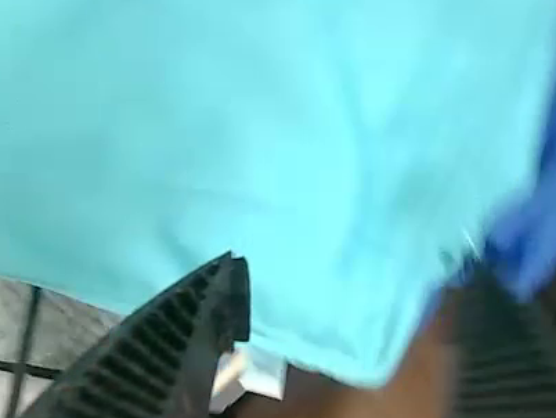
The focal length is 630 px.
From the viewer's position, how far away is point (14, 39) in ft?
0.774

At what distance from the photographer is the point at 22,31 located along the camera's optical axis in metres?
0.235

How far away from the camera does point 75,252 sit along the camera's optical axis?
0.254 m

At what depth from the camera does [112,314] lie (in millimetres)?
275

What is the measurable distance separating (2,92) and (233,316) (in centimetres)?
16.3

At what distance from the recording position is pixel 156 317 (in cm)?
11.0

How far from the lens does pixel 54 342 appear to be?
27.4 cm

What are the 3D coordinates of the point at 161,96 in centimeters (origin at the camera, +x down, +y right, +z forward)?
(-4.4, -4.6, 24.4)

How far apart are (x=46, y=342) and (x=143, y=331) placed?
189 millimetres

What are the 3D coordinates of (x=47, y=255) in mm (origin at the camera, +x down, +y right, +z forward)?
(19, -94, 255)

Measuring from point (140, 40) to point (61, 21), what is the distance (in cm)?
3.0

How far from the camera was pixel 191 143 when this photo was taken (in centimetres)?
24.8

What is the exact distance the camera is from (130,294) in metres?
0.255

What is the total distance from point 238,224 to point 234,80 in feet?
0.186

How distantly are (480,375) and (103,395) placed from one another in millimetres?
56

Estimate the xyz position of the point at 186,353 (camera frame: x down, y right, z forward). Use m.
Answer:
(0.024, -0.015, 0.103)

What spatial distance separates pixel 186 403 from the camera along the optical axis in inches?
3.98

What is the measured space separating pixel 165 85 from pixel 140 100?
11 mm
